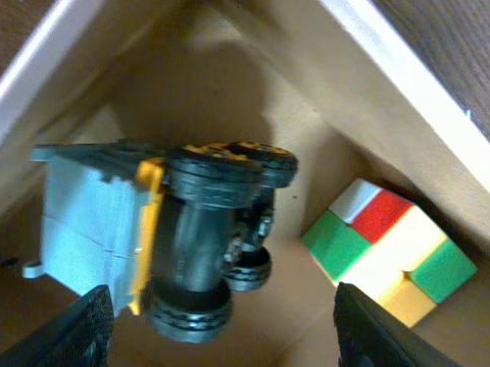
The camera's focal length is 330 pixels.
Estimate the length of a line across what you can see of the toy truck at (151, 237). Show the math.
Real span ≈ 8.6 cm
Edges: (41, 229), (262, 246)
Span in pixels = √((262 - 41)² + (246 - 229)²) = 222 px
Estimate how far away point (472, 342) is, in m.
0.135
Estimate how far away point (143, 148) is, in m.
0.124
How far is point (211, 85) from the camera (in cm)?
16.9
